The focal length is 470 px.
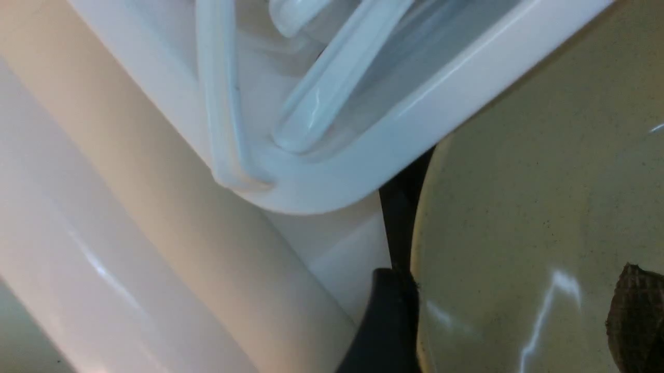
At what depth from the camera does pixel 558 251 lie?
0.17 m

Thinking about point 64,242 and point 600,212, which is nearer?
point 600,212

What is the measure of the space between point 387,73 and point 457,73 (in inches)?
0.91

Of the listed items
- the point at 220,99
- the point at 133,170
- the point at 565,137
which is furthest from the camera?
the point at 133,170

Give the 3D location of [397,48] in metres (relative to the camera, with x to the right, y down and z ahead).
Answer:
(0.018, -0.041, 0.133)

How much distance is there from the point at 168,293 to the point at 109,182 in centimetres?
6.2

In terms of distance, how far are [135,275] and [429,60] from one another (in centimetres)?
18.3

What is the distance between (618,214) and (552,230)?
24 mm

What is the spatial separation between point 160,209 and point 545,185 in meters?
0.17

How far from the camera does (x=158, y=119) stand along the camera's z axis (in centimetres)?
21.8

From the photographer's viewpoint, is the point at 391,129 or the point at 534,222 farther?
the point at 534,222

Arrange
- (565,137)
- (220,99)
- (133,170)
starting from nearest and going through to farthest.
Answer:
(220,99)
(565,137)
(133,170)

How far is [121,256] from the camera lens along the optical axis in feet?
0.76

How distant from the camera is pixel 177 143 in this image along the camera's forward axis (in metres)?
0.22

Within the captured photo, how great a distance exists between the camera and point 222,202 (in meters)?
0.22

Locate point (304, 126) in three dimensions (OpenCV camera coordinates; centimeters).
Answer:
(-0.8, -1.7, 12.3)

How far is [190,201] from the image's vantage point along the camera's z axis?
223 millimetres

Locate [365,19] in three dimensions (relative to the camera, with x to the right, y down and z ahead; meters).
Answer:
(0.008, -0.043, 0.117)

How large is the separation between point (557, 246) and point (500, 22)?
0.316ft

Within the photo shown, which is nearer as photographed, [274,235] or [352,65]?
[352,65]

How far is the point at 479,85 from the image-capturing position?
0.11 meters

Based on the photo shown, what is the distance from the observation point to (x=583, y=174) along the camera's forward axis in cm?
16.9

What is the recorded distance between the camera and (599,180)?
169mm
